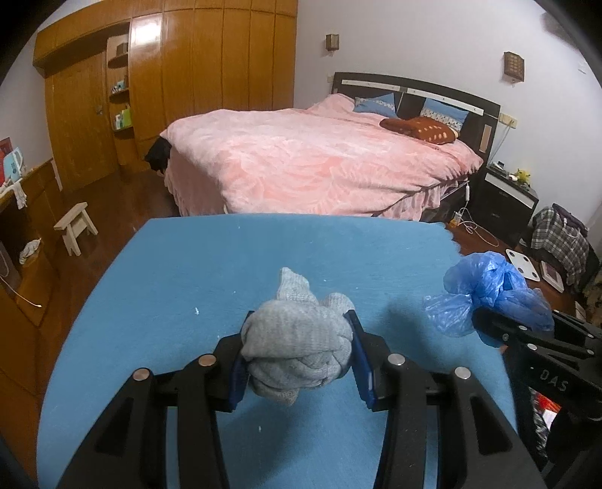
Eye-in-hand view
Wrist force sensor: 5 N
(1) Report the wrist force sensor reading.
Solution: 5 N
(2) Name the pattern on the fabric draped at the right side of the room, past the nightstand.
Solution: Plaid
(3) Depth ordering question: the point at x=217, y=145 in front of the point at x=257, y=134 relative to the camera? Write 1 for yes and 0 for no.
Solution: 1
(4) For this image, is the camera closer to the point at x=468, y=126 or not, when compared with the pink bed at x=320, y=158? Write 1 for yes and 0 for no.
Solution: 0
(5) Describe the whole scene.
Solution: Two black grippers reach over a blue surface in a bedroom, one at a bundled grey cloth and the other by a crumpled blue plastic bag. Behind them is a bed with a pink cover and several pillows. Wooden panelling lines the back left, and a dark nightstand stands to the right of the bed.
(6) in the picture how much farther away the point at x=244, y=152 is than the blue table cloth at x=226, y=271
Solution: 25.2 centimeters
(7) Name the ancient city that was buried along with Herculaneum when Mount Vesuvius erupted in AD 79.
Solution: Pompeii was buried in that eruption.
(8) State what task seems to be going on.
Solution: Gripping a bundled grey cloth
